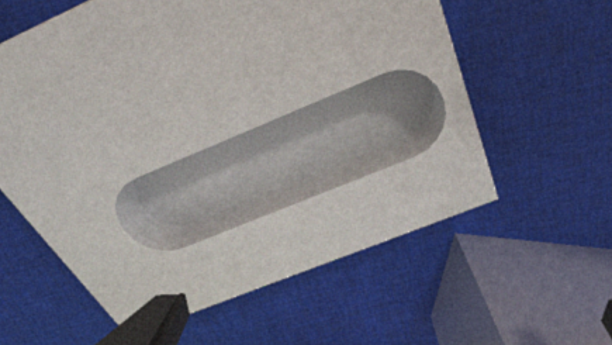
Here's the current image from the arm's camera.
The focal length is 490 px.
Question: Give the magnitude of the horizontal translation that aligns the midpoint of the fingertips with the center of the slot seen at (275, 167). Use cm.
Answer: 3.7

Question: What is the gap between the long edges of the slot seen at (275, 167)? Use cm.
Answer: 3.0

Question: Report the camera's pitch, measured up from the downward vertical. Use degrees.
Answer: 24

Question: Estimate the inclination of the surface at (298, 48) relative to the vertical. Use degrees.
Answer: 90

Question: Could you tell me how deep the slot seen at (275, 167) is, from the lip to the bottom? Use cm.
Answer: 1.8

